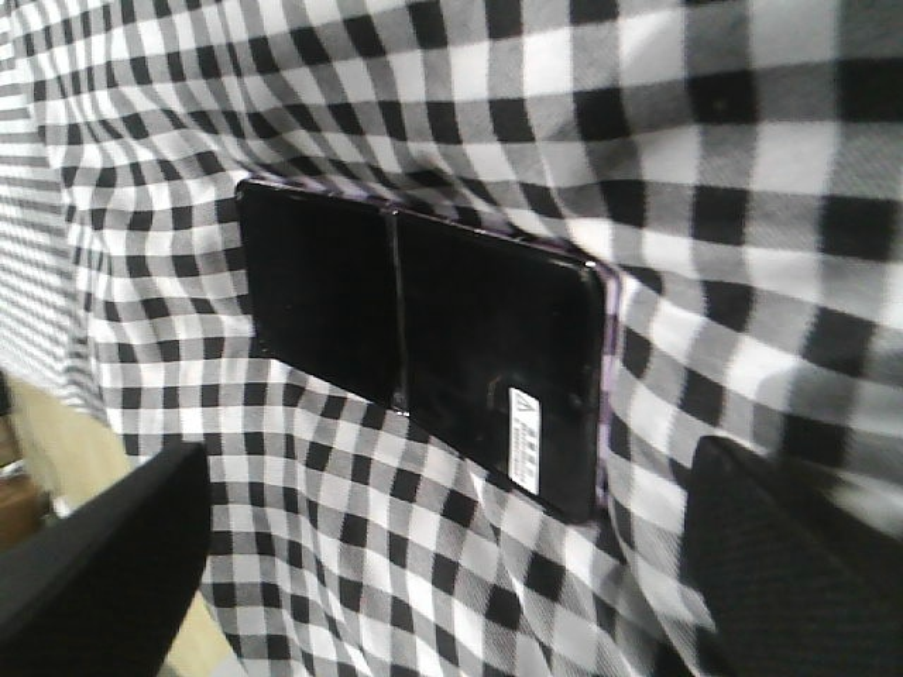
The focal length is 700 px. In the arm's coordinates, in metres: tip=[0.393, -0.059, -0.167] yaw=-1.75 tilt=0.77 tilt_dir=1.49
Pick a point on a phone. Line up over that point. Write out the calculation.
Phone: at (469, 330)
Spot straight below the gripper: (619, 384)
Gap right in the picture ≈ -0.050 m
Gap up in the picture ≈ -0.007 m, after correcting for the viewing angle (in raw pixels, the point is above the landing spot)
Picture right, in the arm's axes = (cos(yaw), sin(yaw)) = (cos(-1.75), sin(-1.75)) = (-0.178, -0.984)
Picture up, in the arm's axes = (-sin(yaw), cos(yaw)) = (0.984, -0.178)
Move = gap right * picture right + gap up * picture up = -0.050 * (-0.178, -0.984) + (-0.007) * (0.984, -0.178) = (0.002, 0.050) m
Target = tip + move = (0.393, -0.059) + (0.002, 0.050) = (0.395, -0.009) m
Distance to move = sqrt(0.002^2 + 0.050^2) = 0.050 m
Lined up to begin with (within 0.02 m)? 0.050 >= 0.02, so no
